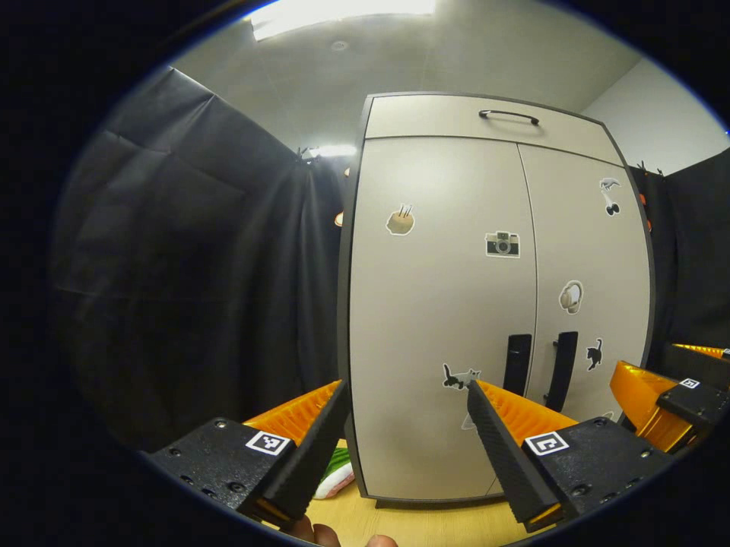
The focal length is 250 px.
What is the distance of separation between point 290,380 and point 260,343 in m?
0.226

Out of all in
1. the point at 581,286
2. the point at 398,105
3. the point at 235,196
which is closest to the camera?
the point at 581,286

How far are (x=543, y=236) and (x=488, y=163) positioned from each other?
147 millimetres

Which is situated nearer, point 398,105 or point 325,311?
point 398,105

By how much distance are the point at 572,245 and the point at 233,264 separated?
857 mm

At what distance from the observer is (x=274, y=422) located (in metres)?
0.093

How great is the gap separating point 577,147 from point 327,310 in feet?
3.130

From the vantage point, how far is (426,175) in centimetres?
31.0

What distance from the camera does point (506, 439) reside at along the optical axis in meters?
0.066

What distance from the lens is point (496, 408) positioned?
0.098 m

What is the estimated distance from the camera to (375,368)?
0.982 feet

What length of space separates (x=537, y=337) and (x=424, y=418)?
20.4 centimetres

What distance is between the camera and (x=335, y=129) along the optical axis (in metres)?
1.374

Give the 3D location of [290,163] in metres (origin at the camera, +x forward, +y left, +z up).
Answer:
(0.987, 0.368, 0.567)

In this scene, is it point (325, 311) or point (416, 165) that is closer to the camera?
point (416, 165)

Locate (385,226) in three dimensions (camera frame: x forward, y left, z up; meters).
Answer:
(0.314, -0.026, 0.070)

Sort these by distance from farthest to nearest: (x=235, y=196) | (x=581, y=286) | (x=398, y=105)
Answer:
(x=235, y=196) → (x=398, y=105) → (x=581, y=286)

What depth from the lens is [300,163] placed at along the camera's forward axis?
3.492 ft

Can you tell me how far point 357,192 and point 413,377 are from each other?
29.9 centimetres

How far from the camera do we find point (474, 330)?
10.90 inches

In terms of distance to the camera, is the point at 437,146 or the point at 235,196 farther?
the point at 235,196

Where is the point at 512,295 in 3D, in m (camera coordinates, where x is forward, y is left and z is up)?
(0.270, -0.187, -0.032)

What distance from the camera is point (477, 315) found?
27.7 centimetres
